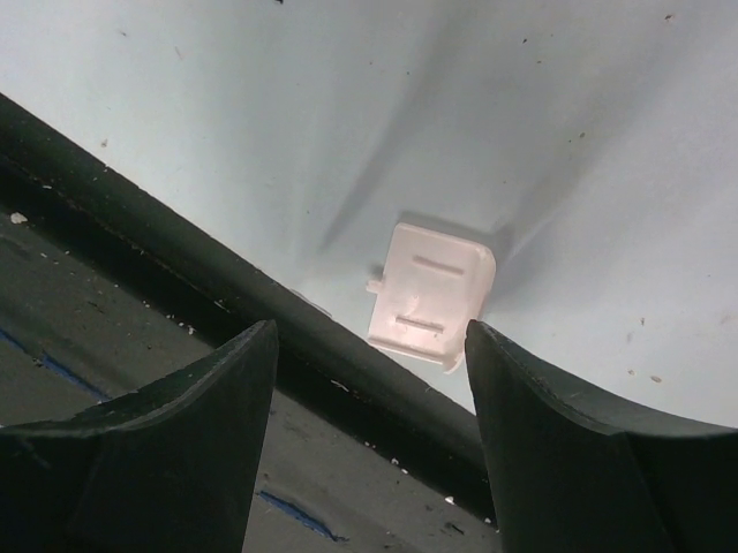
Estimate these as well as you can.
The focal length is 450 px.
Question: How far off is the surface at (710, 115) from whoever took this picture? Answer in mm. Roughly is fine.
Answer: about 122 millimeters

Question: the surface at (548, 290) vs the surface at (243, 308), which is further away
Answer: the surface at (243, 308)

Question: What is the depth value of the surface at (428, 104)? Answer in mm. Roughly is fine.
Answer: about 132 millimeters

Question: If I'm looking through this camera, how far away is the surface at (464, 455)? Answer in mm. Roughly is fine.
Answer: about 204 millimeters

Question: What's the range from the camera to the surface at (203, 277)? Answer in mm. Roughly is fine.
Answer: about 192 millimeters

